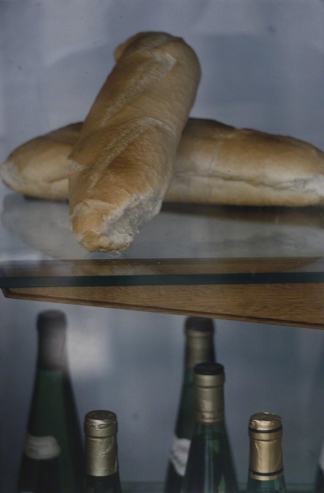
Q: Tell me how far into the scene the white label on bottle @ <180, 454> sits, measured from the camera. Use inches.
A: ~40.0 in.
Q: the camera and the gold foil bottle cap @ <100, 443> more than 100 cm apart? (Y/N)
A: N.
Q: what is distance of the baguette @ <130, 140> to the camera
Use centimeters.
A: ~83.0 cm.
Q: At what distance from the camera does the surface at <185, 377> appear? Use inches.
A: ~41.9 in.
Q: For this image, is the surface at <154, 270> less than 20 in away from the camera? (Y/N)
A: N.
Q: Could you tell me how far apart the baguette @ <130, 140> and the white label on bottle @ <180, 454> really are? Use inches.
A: ~14.9 in.
